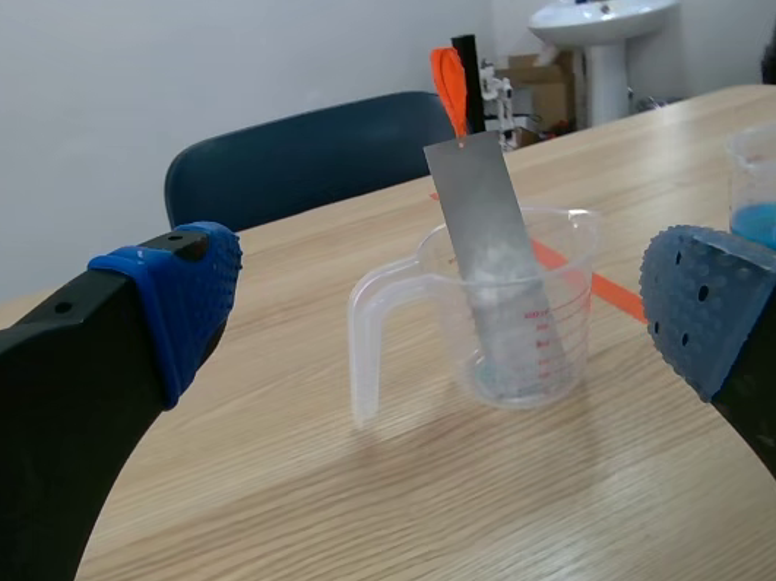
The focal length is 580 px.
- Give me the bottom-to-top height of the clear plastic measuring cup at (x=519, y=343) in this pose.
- 8.7 cm
